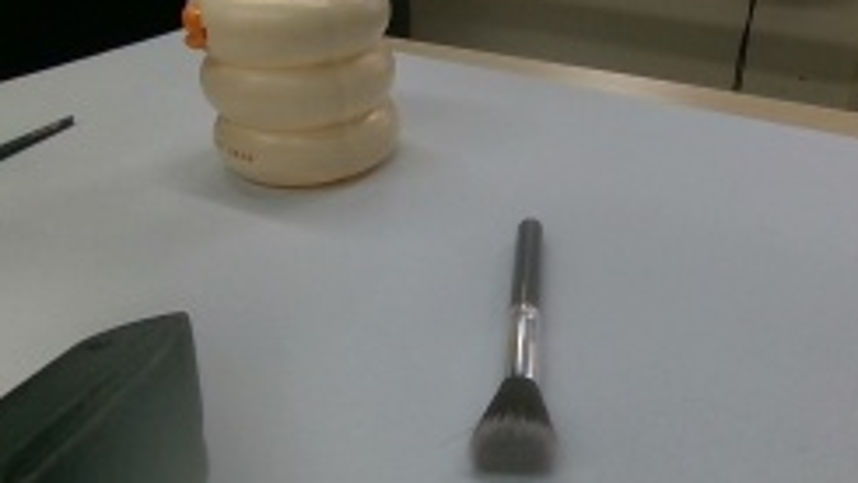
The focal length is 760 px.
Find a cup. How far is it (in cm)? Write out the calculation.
Location: (292, 71)
Endpoints: (201, 85), (392, 66)
Span in pixels = √((392 − 201)² + (85 − 66)²) = 192 px
Real span ≈ 9.8 cm
Distance = focal length × real span / span in pixels = 760 × 9.8 / 192 = 38.8 cm
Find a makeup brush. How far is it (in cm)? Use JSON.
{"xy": [523, 344], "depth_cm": 27.4}
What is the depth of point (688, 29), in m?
1.532
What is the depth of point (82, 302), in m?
0.320
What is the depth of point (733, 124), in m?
0.465
